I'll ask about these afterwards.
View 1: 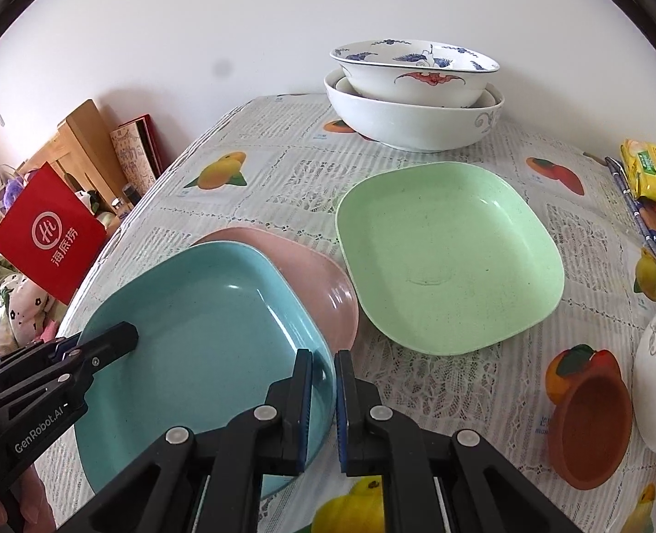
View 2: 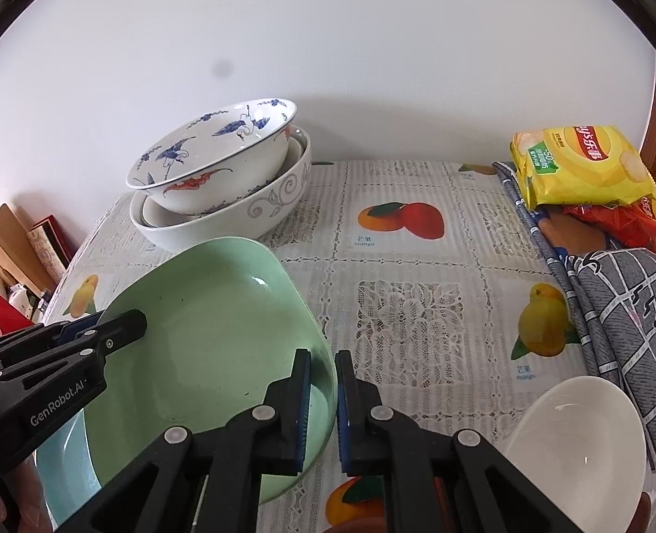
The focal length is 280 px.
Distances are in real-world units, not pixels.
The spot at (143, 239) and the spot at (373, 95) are 33.6cm apart.
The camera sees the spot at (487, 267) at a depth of 21.2cm.
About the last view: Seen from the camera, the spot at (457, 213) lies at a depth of 26.3cm.
